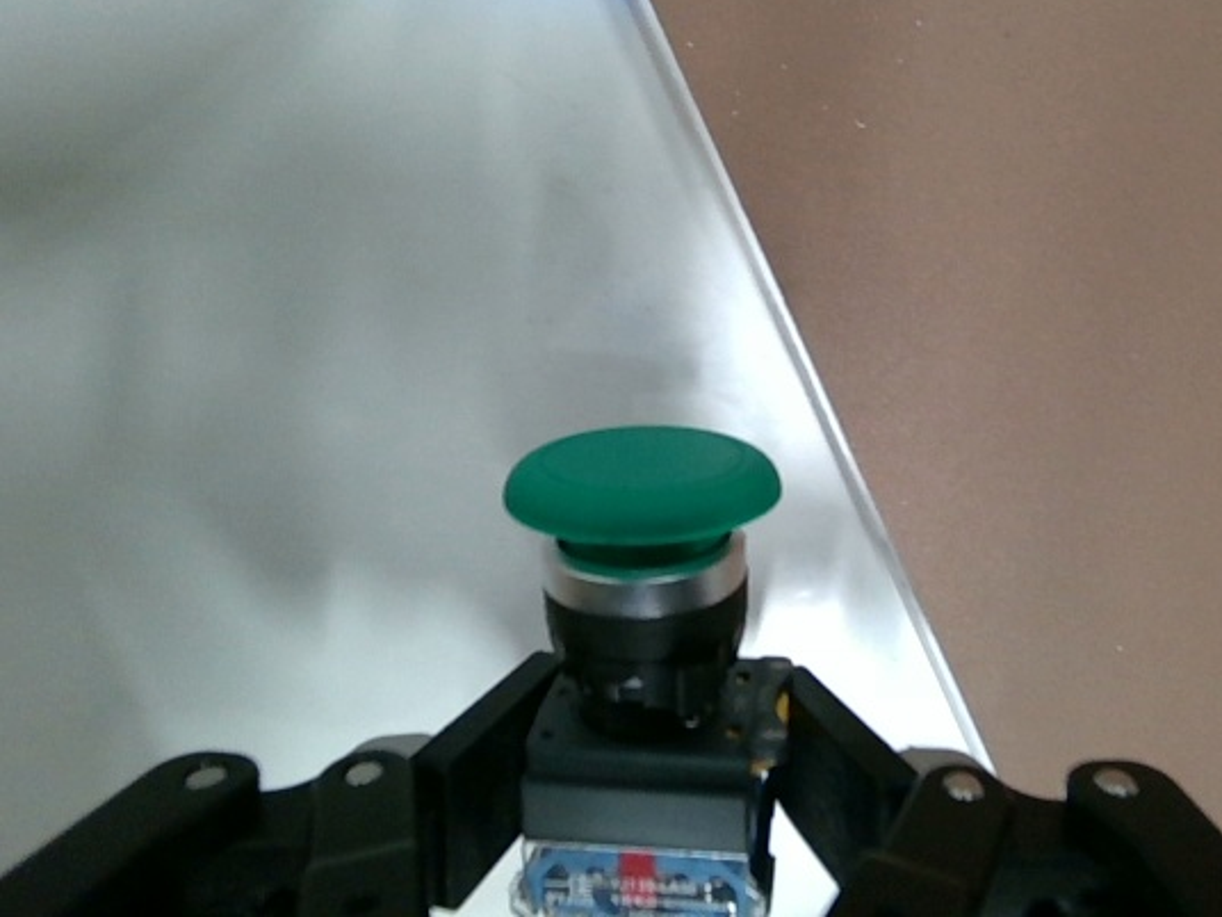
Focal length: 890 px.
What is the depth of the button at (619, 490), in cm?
13.5
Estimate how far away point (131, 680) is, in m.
0.22
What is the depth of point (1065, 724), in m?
0.26
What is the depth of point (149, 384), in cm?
21.7
